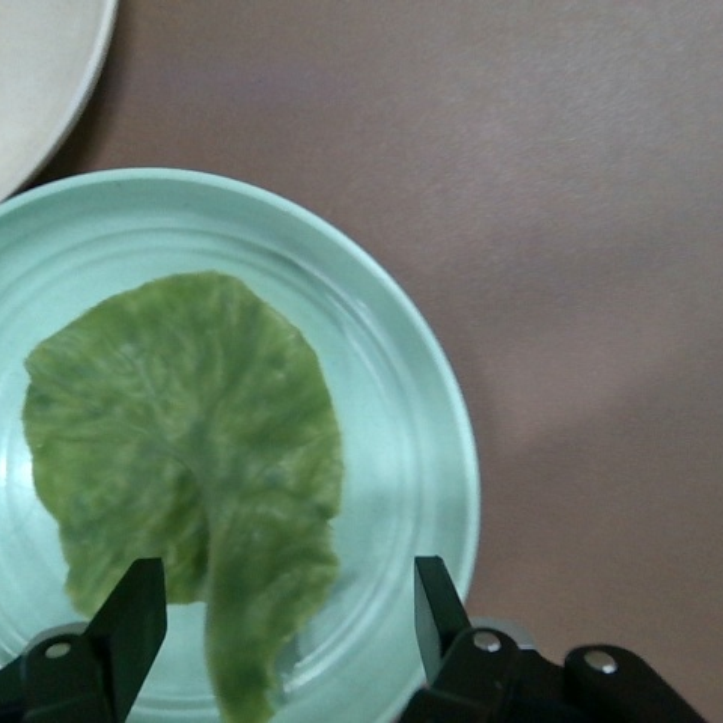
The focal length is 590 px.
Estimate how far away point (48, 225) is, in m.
0.17
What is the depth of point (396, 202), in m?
0.19
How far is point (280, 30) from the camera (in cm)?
19.3
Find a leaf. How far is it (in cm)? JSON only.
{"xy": [181, 422], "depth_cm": 17.4}
